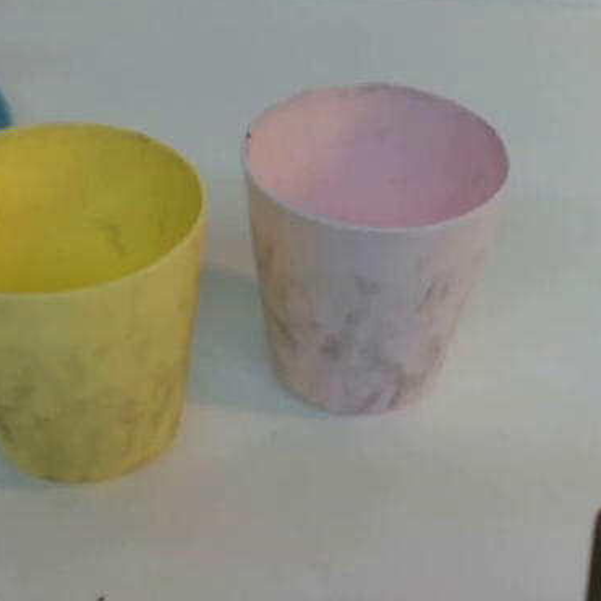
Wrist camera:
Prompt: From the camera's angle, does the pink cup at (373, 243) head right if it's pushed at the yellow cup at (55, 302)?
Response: no

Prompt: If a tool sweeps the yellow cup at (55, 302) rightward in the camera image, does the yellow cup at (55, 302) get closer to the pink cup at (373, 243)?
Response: yes

